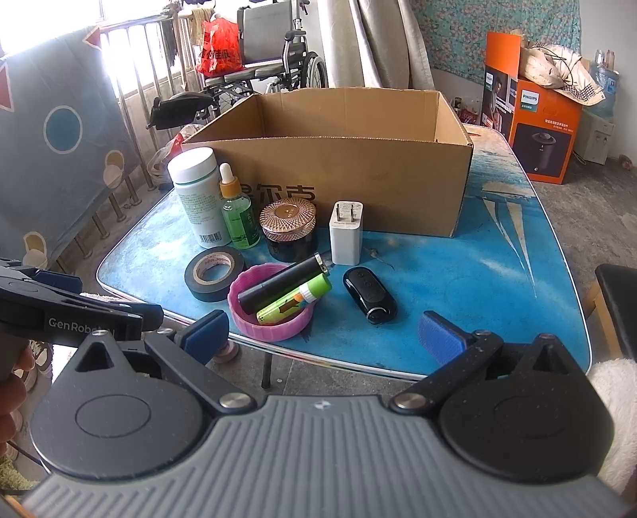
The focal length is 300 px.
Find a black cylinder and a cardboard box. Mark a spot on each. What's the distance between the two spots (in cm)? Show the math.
Black cylinder: at (266, 292), depth ≈ 24.0 cm
Cardboard box: at (394, 152), depth ≈ 26.0 cm
Difference across the image ≈ 16.8 cm
Depth difference = 26.0 - 24.0 = 2.0 cm
Straight-line distance = sqrt(difference across the image^2 + depth difference^2) = sqrt(16.8^2 + 2.0^2) = 16.9 cm
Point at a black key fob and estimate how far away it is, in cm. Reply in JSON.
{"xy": [368, 292], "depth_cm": 24.9}
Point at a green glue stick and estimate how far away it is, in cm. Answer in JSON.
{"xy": [317, 286], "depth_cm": 22.6}
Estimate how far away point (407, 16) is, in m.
1.02
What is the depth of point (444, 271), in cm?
27.9
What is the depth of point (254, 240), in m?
0.32
